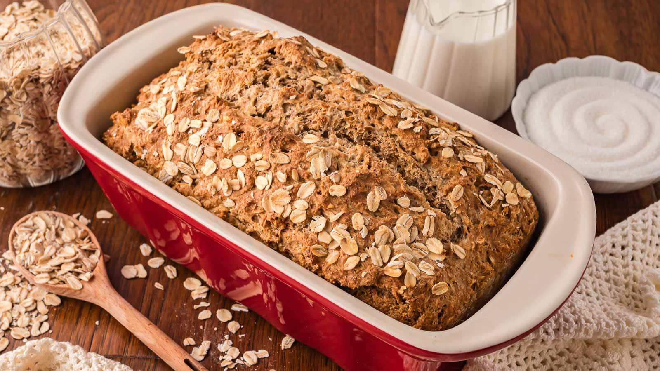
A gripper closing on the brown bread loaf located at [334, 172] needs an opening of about 95mm.
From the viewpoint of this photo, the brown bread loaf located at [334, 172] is 506mm away.
